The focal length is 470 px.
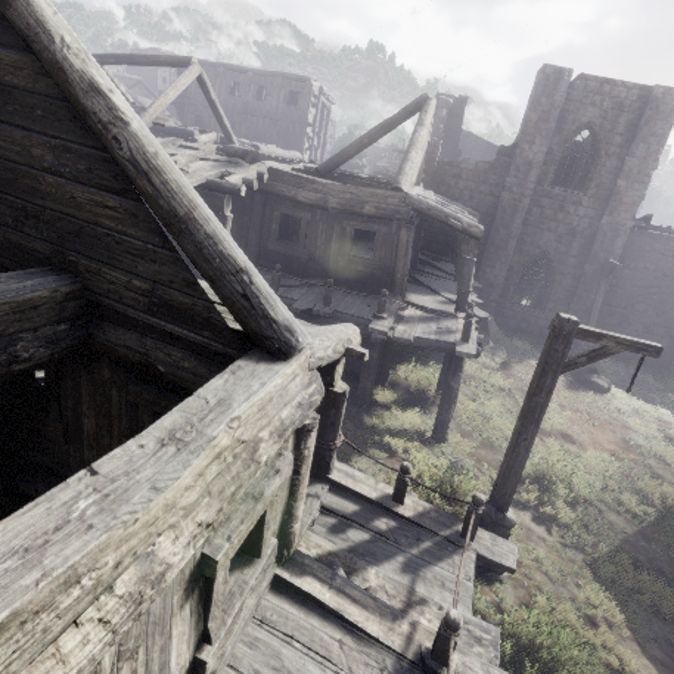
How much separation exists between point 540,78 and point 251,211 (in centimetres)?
1546

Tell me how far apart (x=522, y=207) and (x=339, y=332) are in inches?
791

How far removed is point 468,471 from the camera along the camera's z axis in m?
10.8

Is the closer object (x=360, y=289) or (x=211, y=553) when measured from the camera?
(x=211, y=553)

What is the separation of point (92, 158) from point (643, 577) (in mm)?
12195

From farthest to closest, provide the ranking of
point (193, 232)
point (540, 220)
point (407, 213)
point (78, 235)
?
1. point (540, 220)
2. point (407, 213)
3. point (78, 235)
4. point (193, 232)

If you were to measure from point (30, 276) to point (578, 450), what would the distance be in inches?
572

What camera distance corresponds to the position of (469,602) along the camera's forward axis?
6454mm

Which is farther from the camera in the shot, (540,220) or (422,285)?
(540,220)

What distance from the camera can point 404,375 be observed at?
1644 centimetres

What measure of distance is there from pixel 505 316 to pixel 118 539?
2463 centimetres

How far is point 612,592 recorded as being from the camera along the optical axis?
30.7ft

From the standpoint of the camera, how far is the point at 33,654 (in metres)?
1.99

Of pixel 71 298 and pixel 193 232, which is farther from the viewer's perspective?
pixel 71 298

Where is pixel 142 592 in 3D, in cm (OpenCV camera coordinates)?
(-104, 135, 255)

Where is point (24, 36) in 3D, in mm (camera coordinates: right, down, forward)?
(-2872, -2768, 4100)

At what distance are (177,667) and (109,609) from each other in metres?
1.72

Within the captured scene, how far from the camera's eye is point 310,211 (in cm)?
1447

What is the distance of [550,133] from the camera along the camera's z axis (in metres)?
21.6

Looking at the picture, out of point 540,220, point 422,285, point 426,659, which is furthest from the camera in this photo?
point 540,220

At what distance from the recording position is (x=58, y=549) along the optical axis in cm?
206

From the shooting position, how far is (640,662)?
25.8 feet

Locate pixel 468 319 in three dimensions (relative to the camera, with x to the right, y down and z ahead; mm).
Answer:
(3293, -481, 12028)
